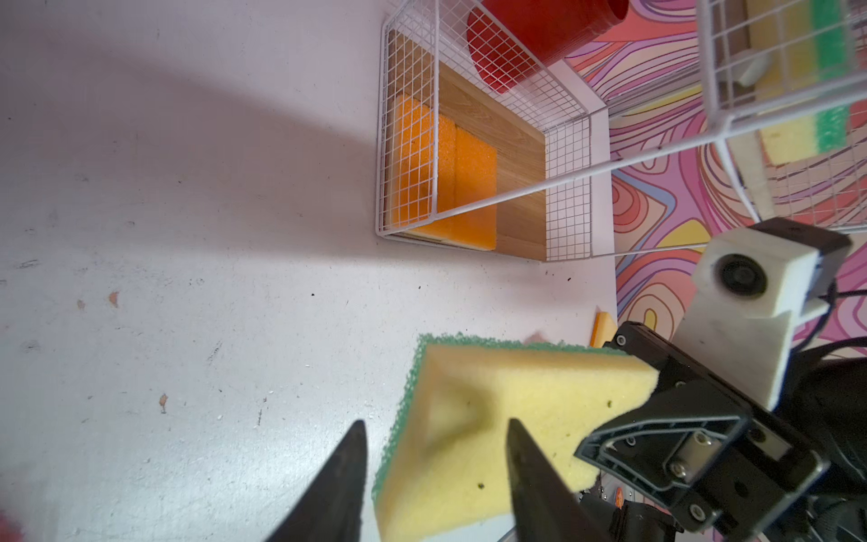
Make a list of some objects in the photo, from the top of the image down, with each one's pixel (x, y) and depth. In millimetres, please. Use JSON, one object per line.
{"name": "red cup", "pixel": [551, 30], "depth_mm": 330}
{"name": "orange sponge", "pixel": [466, 167], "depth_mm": 327}

